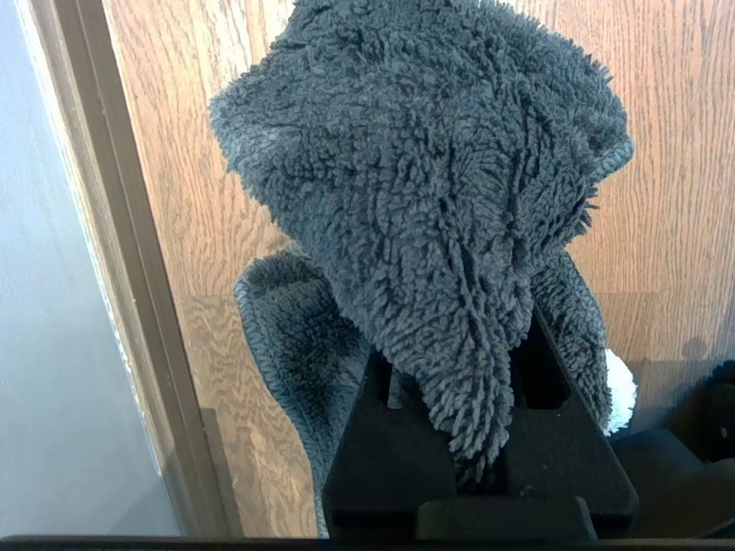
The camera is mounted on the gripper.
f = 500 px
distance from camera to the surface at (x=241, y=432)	60.3 cm
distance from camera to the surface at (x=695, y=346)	50.7 cm
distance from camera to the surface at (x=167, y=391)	52.7 cm
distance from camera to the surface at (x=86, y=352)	43.3 cm
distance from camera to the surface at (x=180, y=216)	50.0 cm
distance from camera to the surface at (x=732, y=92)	40.9 cm
